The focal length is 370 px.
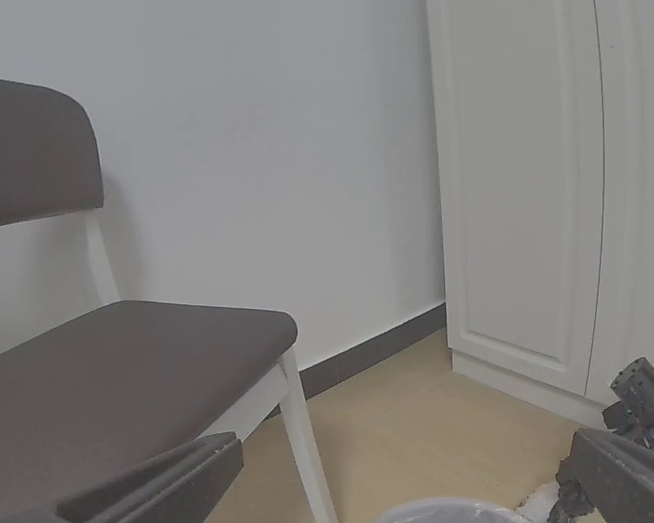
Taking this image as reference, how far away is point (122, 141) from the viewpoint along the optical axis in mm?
666

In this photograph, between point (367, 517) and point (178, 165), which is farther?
point (178, 165)

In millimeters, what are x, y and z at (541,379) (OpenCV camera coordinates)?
(479, 277, 711)

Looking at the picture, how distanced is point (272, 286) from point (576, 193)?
69.6 centimetres

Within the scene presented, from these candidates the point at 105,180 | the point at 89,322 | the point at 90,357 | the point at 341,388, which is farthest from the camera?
the point at 341,388

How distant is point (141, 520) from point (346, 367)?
101.4 centimetres

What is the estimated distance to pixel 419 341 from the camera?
1.19 m

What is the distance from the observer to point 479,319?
2.744 ft

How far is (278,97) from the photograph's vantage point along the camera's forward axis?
2.679 ft

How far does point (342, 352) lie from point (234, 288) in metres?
0.37

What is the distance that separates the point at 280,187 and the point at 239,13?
1.351 ft

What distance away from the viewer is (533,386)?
749 mm

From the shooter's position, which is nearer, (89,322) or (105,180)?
(89,322)

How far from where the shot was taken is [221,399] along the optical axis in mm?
305

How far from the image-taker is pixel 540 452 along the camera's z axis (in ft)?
2.03

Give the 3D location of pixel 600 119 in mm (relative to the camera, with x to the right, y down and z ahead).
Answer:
(459, -250, 483)

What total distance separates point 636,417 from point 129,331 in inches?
24.68

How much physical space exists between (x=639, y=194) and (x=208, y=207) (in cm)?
83.5

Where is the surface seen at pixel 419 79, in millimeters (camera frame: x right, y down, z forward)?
(269, -570, 1028)

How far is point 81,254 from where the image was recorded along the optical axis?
25.65 inches

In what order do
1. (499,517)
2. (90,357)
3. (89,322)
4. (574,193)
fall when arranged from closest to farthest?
(499,517) → (90,357) → (89,322) → (574,193)

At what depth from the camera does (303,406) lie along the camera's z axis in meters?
0.46

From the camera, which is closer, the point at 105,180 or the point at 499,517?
the point at 499,517
